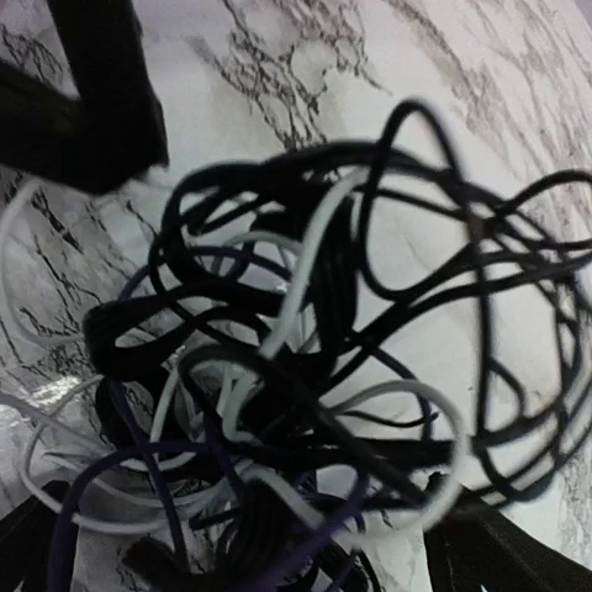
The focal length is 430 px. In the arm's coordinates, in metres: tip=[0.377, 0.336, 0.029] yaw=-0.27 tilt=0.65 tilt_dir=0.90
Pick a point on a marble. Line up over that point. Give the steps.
Marble: pixel (255, 79)
Going straight down, the gripper lands at: (241, 496)
Error right in the picture ≈ 0.007 m
Error up in the picture ≈ 0.123 m
Picture right, in the arm's axes = (cos(yaw), sin(yaw)) = (cos(-0.27), sin(-0.27)) = (0.964, -0.267)
Picture up, in the arm's axes = (-sin(yaw), cos(yaw)) = (0.267, 0.964)
Move = error right × picture right + error up × picture up = 0.007 × (0.964, -0.267) + 0.123 × (0.267, 0.964) = (0.040, 0.117) m
Target = tip + move = (0.377, 0.336) + (0.040, 0.117) = (0.417, 0.453) m
Distance to move = √(0.040² + 0.117²) = 0.124 m
Lined up already (within 0.02 m)? 0.124 ≥ 0.02, so no
